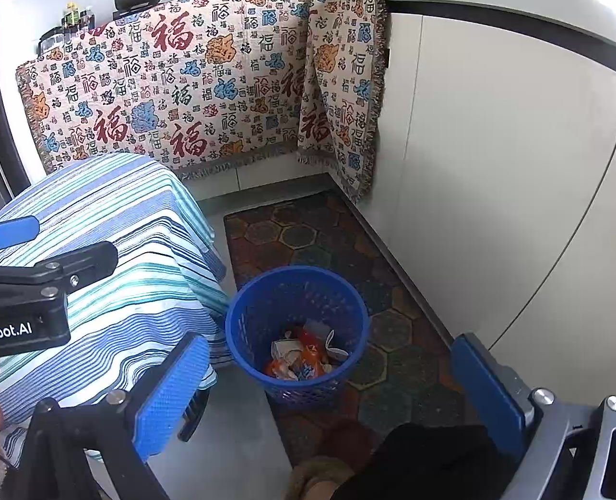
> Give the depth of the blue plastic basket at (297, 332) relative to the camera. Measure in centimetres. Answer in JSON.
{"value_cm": 70.0}
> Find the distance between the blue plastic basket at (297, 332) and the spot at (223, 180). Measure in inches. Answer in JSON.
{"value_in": 24.6}
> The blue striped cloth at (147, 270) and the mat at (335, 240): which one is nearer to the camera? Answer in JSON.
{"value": "blue striped cloth"}
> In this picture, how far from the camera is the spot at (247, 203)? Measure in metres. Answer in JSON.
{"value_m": 1.146}
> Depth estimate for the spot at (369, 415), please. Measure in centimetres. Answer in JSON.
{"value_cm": 60.4}
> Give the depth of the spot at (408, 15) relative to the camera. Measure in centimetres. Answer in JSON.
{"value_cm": 49.0}
